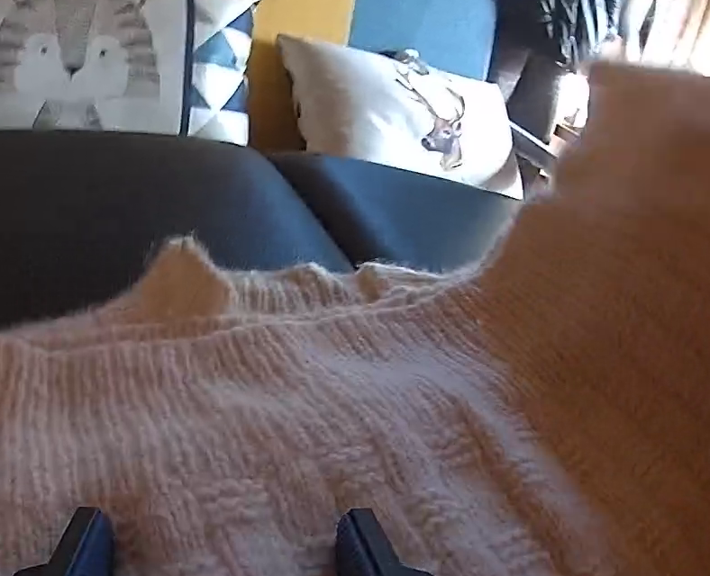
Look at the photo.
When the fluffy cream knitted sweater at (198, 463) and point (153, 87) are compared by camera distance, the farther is point (153, 87).
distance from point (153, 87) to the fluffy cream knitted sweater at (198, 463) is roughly 708 millimetres
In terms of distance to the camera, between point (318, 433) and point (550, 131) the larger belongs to point (550, 131).
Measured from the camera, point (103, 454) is 127 millimetres away.
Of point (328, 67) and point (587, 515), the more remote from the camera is point (328, 67).
